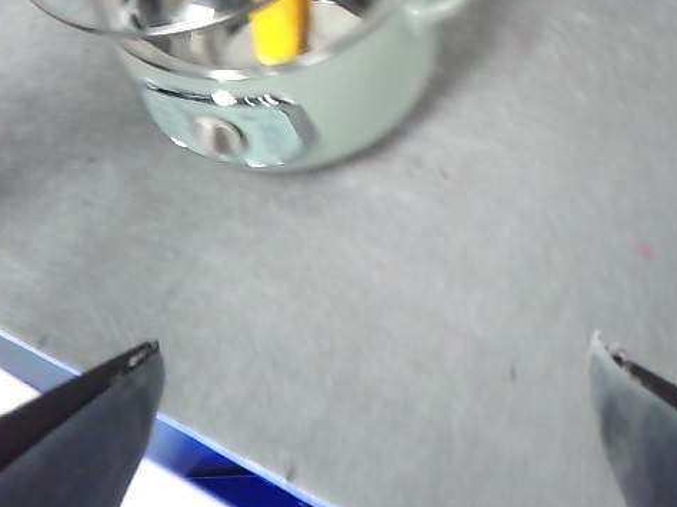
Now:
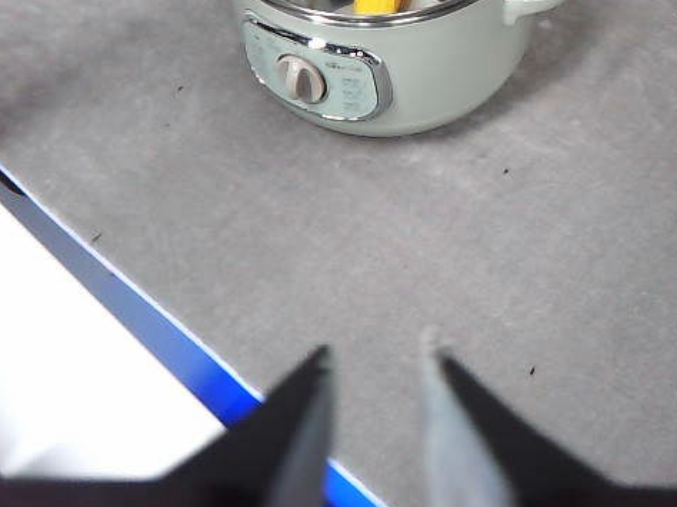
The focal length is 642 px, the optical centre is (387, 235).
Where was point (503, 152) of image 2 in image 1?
[437, 155]
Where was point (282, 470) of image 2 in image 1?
on the gripper
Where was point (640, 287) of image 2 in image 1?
[599, 267]
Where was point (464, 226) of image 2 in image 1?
[416, 242]
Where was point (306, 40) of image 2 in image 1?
[214, 99]
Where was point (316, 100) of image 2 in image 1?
[238, 153]
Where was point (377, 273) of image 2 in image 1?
[340, 311]
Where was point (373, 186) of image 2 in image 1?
[315, 220]
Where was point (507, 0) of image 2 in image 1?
[412, 13]
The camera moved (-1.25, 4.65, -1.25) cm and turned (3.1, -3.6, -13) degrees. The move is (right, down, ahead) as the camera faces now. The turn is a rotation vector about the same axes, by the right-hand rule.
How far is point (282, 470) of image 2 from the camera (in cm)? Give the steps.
In image 1: it moves with the camera, so can't triangulate
Estimated depth ~ 8.4 cm
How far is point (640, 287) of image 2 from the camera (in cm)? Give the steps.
In image 1: (599, 267)
Lens distortion: small
With the camera's turn undone = (599, 267) rotated by (-3.1, 3.6, 13) degrees = (629, 356)
Parallax in y = 356 - 287 = 69 px
Pixels from centre = 356 - 235 = 121 px
Depth = (focal length * move down - pixels from centre * move ahead) / parallax = (642 * 4.65 - 121 * (-1.25)) / 69 = (2985.3 - (-151.25)) / 69 = 3136.55 / 69 = 45.5 cm
